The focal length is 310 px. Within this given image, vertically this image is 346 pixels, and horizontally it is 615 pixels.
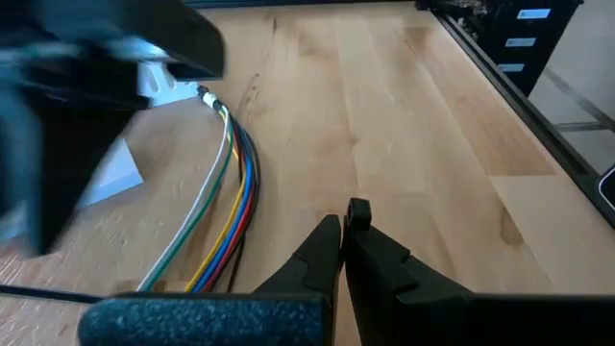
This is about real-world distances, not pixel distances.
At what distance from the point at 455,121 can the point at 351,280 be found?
210 mm

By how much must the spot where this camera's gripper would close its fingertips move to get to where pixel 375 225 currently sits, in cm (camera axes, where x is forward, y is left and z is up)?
(7.3, -2.8, -1.0)

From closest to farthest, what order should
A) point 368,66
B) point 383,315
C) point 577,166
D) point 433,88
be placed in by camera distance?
point 383,315, point 577,166, point 433,88, point 368,66

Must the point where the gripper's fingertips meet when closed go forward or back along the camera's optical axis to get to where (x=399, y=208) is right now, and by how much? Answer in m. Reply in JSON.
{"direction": "forward", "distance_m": 0.082}

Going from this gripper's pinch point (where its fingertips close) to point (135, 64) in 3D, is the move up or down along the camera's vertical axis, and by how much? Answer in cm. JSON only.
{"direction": "up", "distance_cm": 6.8}

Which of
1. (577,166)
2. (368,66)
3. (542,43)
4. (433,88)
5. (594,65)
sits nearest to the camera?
(577,166)

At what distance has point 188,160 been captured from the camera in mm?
229

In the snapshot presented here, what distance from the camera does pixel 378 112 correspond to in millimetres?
267

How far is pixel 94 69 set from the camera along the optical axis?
0.118 m

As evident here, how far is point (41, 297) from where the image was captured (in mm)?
157

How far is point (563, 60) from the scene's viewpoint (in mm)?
2025

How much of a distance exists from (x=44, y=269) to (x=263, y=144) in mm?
151

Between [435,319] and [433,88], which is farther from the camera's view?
[433,88]

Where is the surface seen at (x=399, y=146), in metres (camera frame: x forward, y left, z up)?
(0.234, -0.067, 0.022)

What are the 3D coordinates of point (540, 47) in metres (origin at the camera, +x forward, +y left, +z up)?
(0.518, -0.388, 0.216)

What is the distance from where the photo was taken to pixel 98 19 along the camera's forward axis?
8.7cm

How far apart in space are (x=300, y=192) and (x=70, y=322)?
0.136 metres

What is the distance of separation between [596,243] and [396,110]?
0.527 feet

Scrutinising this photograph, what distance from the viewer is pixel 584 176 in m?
0.203

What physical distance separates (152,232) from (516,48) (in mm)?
609

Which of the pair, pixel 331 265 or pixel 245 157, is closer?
pixel 331 265

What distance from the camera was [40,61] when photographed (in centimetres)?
10.2

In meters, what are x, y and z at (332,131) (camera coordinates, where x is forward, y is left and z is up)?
(0.250, -0.018, 0.036)

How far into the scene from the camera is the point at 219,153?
0.749 ft

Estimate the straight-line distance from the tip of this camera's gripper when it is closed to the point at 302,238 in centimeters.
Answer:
7.1

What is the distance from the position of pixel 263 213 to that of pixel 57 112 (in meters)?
0.111

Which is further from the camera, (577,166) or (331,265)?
(577,166)
